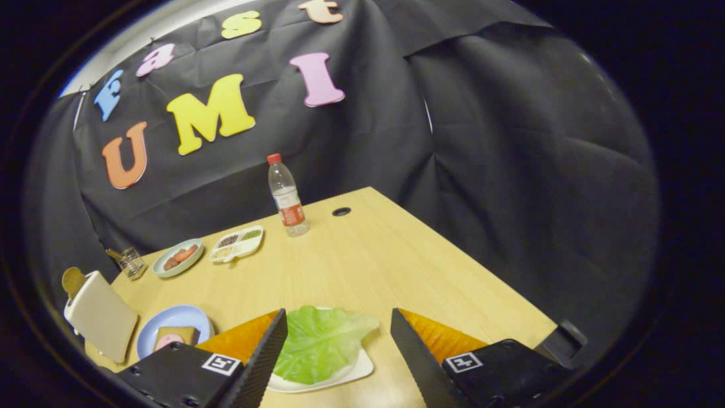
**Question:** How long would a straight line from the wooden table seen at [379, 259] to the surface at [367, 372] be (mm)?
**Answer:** 233 mm.

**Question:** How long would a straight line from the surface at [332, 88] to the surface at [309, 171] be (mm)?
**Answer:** 419 mm.

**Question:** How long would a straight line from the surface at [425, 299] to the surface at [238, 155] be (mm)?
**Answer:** 829 mm.

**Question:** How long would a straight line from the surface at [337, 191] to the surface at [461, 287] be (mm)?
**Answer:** 726 mm.

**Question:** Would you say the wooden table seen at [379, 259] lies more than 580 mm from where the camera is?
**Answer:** No.

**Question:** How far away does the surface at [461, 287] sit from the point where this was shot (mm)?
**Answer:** 257 mm.

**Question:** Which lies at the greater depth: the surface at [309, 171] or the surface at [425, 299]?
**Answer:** The surface at [309, 171].

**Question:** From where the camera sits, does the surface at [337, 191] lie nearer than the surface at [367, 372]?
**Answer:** No.

